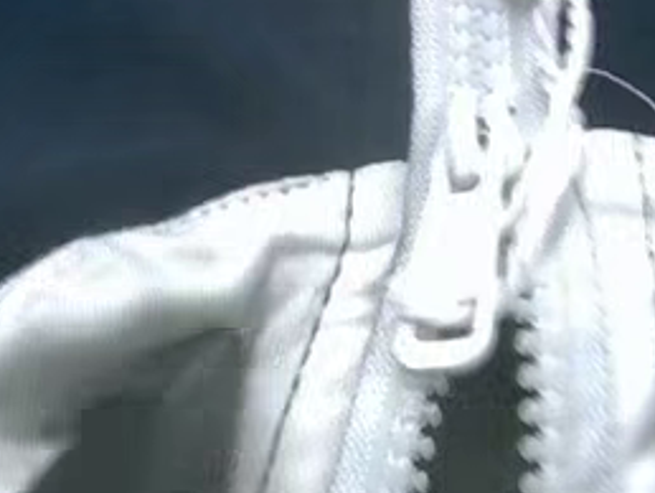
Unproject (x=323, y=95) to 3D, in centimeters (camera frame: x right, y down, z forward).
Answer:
(0.0, -1.6, 10.8)

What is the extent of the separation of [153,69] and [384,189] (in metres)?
0.03

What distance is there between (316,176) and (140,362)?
0.03 m

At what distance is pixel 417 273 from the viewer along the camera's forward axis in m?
0.10

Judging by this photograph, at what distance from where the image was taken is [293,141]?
107 mm

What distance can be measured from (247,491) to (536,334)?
32mm

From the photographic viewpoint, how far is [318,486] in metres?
0.10

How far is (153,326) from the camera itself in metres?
0.10

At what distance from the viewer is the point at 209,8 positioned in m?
0.11

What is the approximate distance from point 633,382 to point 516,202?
0.069 feet

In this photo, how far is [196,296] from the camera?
96 millimetres

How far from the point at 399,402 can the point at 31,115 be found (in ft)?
0.16

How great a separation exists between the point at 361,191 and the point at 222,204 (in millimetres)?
14

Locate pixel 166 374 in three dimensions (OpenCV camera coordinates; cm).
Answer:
(-1.4, 1.2, 9.0)

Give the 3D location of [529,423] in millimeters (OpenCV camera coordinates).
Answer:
(20, 17, 96)

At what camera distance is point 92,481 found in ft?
0.25

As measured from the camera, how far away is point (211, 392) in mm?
90

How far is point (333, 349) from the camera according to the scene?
3.92 inches
